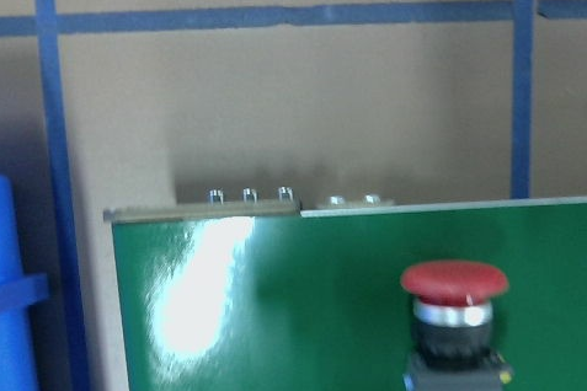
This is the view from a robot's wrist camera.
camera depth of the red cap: 224 mm
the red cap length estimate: 43 mm
